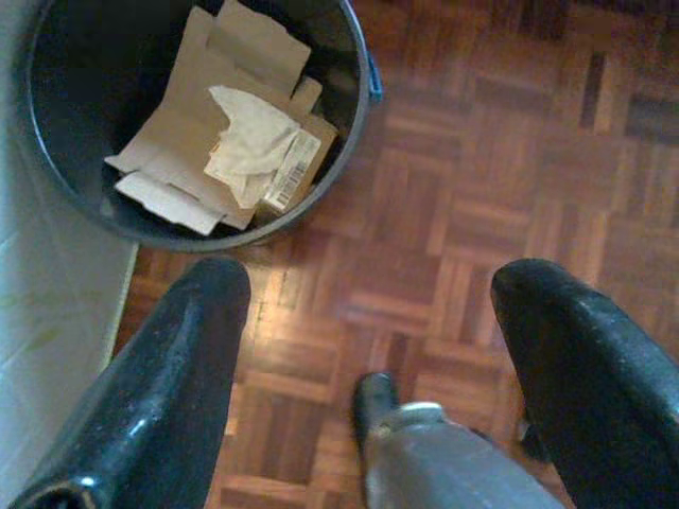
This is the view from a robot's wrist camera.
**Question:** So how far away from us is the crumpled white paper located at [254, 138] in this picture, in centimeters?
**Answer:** Estimated at 51 centimeters.

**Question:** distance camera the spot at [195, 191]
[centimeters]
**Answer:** The camera is 48 centimeters from the spot at [195, 191].

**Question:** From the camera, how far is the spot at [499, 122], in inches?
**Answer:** Looks like 26 inches.

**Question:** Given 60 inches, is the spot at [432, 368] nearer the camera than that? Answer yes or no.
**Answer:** Yes

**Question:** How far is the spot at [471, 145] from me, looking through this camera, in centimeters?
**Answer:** Its depth is about 67 centimeters.

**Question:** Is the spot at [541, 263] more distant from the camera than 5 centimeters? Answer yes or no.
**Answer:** Yes

